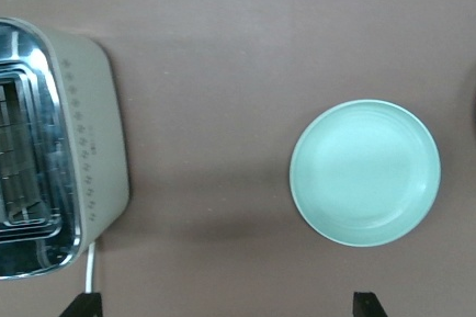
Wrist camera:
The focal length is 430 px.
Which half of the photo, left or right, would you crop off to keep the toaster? right
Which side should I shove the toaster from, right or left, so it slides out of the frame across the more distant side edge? left
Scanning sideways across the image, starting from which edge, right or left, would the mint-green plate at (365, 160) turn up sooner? right
